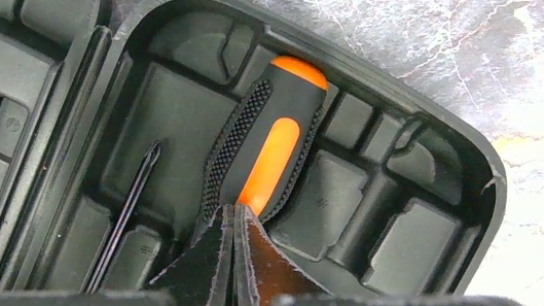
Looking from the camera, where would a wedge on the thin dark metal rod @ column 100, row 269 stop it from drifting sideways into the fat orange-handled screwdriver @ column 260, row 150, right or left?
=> Right
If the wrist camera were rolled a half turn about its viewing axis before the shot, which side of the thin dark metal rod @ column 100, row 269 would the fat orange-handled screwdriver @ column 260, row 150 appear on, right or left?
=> Left
